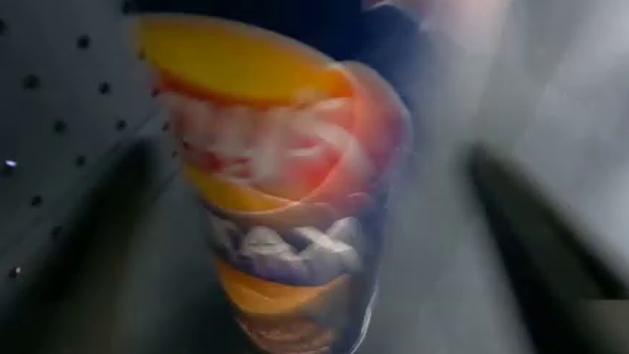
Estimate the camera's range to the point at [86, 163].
21.4 cm
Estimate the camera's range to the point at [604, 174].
27.2 cm
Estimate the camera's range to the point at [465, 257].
24.2 cm
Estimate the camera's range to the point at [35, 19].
16.6 cm
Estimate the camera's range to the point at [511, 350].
21.4 cm
